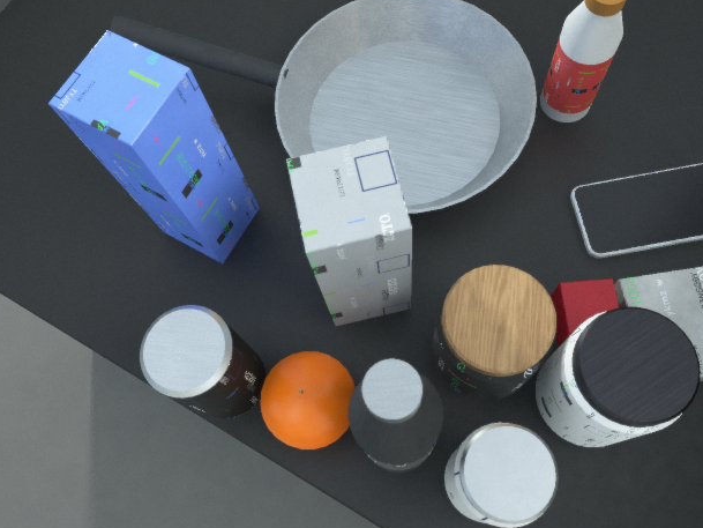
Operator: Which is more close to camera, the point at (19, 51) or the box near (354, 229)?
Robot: box near (354, 229)
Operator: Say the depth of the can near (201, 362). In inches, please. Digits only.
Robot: 17.6
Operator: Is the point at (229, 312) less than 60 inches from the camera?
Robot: yep
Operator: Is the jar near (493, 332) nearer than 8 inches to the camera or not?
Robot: nope
